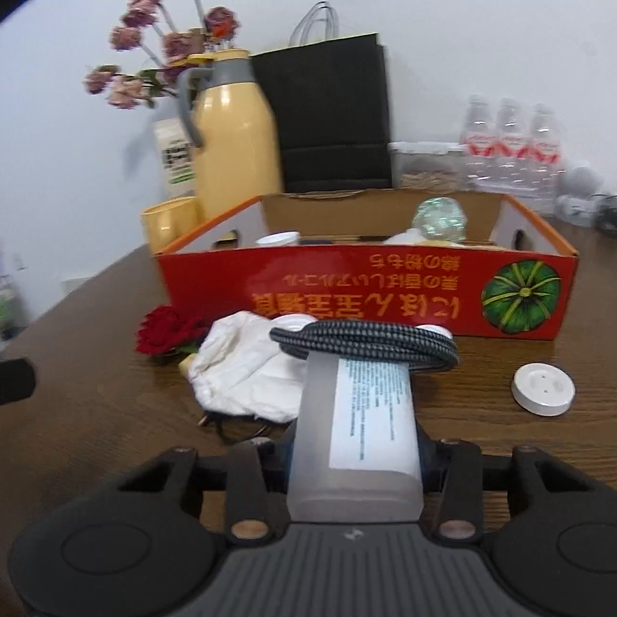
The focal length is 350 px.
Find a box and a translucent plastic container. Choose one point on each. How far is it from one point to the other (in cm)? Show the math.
Box: pixel (509, 284), depth ~ 22.5 cm
Translucent plastic container: pixel (355, 463), depth ~ 8.8 cm
Gap across the image ~ 12.7 cm
Depth gap = 22.5 - 8.8 = 13.7 cm
Straight-line distance = sqrt(gap across the image**2 + depth gap**2) = sqrt(12.7**2 + 13.7**2) = 18.7 cm
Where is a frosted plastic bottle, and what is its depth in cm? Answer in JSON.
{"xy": [477, 138], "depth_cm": 53.3}
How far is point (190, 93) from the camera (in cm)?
49.4
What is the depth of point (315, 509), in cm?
8.1
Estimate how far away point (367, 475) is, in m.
0.09
